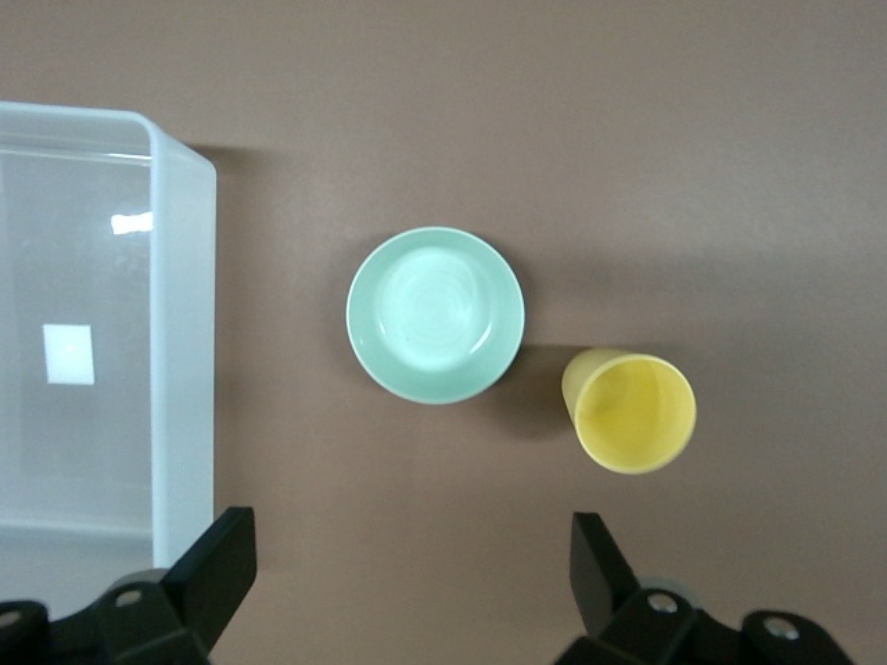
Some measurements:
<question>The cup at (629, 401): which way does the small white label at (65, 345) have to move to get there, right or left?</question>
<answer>Right</answer>
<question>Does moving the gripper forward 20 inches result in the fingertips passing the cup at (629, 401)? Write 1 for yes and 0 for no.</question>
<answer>1</answer>
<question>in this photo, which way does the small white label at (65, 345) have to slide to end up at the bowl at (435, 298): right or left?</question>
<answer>Right</answer>
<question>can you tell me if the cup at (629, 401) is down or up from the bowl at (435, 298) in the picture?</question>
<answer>Down</answer>
